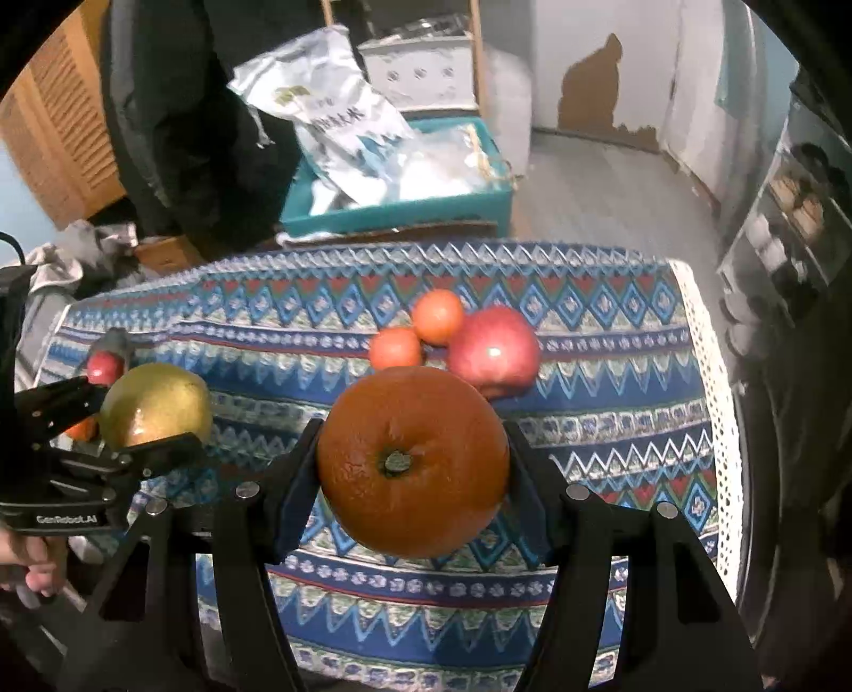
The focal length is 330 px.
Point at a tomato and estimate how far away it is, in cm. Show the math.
Location: (439, 313)
Endpoints: (420, 338), (455, 293)
Size in pixels = √((455 − 420)² + (338 − 293)²) = 57 px
Physical size ≈ 4.7 cm
Distance from the camera = focal length × physical size ÷ size in pixels = 330 × 4.7 ÷ 57 = 27.2 cm
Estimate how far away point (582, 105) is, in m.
1.036
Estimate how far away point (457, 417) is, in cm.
8.4
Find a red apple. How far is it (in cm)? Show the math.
Location: (495, 352)
Endpoints: (462, 325), (534, 378)
Size in pixels = √((534 − 462)² + (378 − 325)²) = 89 px
Physical size ≈ 6.4 cm
Distance from the camera = focal length × physical size ÷ size in pixels = 330 × 6.4 ÷ 89 = 23.7 cm
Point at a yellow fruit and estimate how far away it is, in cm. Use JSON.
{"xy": [158, 400], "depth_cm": 13.5}
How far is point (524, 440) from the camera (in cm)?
9.4
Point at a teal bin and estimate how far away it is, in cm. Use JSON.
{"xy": [492, 205], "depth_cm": 43.1}
